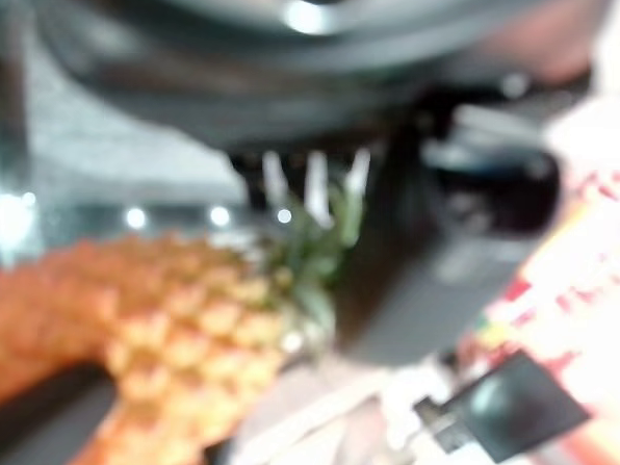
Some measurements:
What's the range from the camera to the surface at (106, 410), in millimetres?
The camera is 82 millimetres from the surface at (106, 410).
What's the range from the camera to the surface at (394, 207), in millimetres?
The camera is 48 millimetres from the surface at (394, 207).
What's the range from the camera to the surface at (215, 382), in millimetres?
The camera is 105 millimetres from the surface at (215, 382).
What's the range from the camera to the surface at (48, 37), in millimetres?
The camera is 42 millimetres from the surface at (48, 37).
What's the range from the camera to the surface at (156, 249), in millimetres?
The camera is 121 millimetres from the surface at (156, 249).
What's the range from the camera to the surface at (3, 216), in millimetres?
The camera is 192 millimetres from the surface at (3, 216).
